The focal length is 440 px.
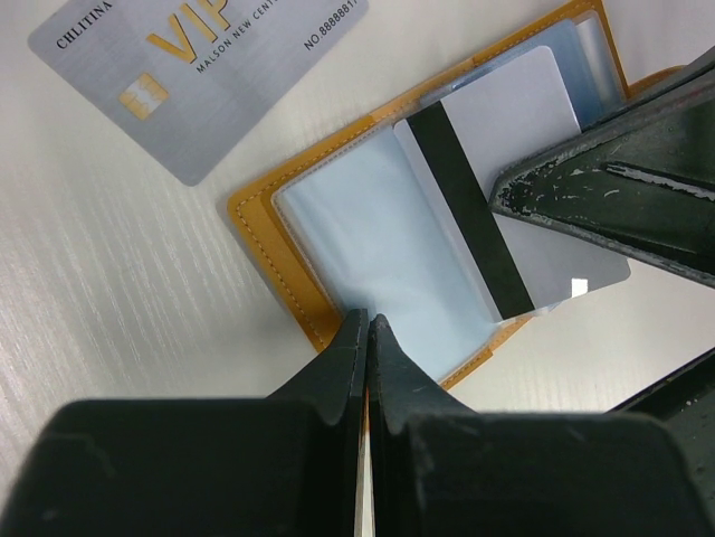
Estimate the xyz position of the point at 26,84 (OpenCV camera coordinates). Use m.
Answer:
(-0.087, -0.048, 0.112)

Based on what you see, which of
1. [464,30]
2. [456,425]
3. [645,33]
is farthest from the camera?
[645,33]

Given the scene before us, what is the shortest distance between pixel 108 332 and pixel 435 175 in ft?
0.377

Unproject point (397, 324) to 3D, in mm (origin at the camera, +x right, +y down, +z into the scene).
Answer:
(12, 20, 159)

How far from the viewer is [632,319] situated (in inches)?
8.43

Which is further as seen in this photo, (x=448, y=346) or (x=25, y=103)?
(x=448, y=346)

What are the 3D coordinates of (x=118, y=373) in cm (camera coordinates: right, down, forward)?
(-7.2, 3.1, 12.8)

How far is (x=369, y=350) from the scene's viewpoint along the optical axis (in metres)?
0.112

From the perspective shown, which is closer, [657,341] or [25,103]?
[25,103]

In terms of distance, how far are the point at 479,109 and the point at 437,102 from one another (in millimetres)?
14

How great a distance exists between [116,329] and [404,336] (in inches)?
3.71

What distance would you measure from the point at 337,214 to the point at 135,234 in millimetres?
62

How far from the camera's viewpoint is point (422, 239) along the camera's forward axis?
0.158 metres

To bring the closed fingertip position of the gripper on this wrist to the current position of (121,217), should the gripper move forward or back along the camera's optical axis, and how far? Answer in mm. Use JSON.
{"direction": "back", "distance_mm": 25}

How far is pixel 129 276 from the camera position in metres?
0.126

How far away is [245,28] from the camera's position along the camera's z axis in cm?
13.1

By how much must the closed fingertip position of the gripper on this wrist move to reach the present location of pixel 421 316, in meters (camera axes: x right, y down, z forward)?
(0.021, -0.002, 0.013)

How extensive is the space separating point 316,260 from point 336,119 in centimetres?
4.7

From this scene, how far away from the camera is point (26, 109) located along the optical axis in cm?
11.3

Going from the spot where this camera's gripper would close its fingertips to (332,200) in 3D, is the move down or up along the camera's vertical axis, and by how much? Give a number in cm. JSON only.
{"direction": "up", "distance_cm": 4.2}

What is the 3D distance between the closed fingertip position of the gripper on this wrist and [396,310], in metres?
0.015

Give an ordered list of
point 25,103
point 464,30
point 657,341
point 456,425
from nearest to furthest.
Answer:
point 456,425 < point 25,103 < point 464,30 < point 657,341

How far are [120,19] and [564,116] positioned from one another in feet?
0.437

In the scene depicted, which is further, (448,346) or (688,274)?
(448,346)

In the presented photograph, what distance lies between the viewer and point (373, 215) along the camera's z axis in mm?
150

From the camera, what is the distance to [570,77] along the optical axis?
15.9cm

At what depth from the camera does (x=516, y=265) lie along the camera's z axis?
0.158 meters
